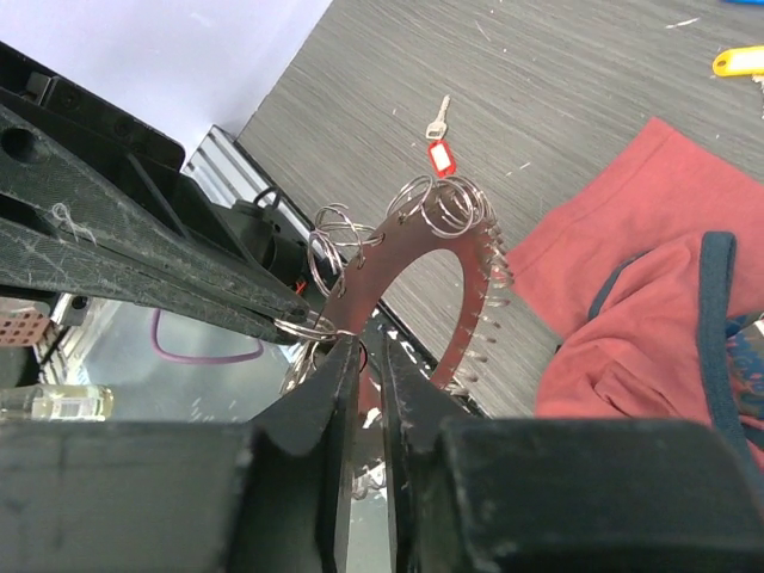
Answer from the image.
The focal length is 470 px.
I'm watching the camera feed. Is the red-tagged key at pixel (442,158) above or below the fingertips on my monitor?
above

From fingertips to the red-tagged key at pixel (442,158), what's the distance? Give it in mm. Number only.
400

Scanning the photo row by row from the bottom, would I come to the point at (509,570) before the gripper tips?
yes

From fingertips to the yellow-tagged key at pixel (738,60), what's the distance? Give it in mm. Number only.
423

